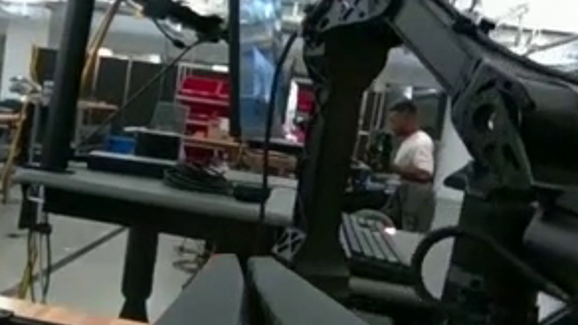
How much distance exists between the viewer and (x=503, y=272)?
42.3cm

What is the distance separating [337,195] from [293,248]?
6.8cm

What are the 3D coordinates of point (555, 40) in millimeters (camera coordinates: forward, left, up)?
(4934, -1865, 869)

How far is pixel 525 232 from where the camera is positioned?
0.407 metres

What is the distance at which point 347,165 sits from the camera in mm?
648

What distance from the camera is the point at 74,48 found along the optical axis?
41.83 inches

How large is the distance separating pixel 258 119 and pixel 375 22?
0.649m

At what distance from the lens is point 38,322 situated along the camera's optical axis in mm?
717

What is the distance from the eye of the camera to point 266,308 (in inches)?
3.44

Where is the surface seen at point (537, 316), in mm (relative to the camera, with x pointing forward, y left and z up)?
(427, -152, -96)

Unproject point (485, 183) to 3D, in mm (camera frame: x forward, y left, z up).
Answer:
(425, -120, -13)

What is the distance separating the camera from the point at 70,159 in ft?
3.753

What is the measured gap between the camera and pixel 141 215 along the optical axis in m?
0.997

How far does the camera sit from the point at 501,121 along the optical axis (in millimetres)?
418
